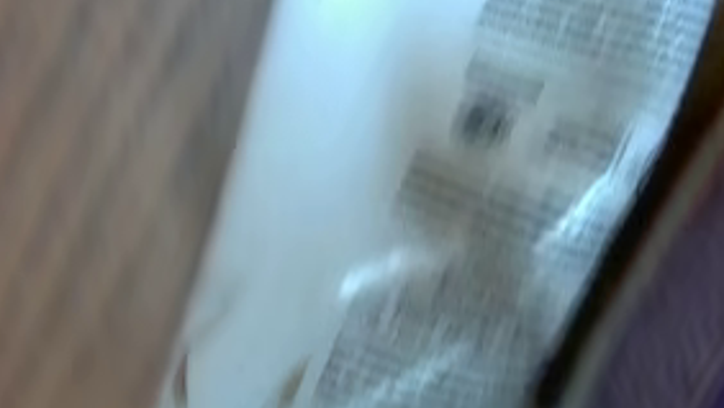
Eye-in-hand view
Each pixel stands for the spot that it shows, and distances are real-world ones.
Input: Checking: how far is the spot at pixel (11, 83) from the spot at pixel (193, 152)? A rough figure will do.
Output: 37 mm
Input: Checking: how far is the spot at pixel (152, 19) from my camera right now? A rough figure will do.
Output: 157 mm
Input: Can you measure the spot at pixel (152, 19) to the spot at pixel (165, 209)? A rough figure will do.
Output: 35 mm
